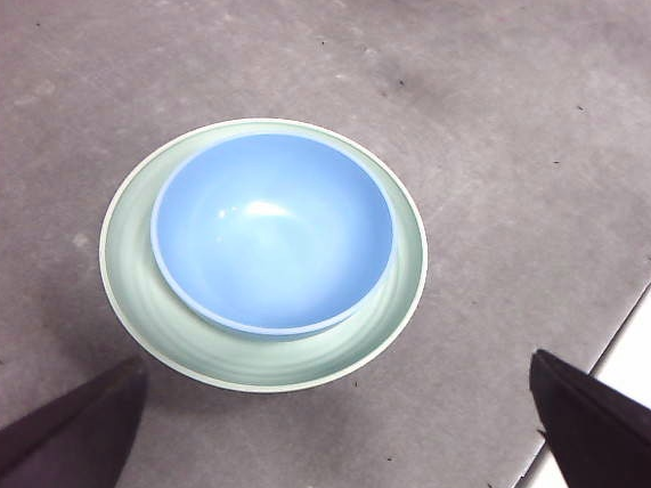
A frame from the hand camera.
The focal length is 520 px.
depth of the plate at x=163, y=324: 25.8 centimeters
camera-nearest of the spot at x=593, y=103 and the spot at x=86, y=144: the spot at x=86, y=144
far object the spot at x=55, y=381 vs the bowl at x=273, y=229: the bowl at x=273, y=229
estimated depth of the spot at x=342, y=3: 50.5 centimeters
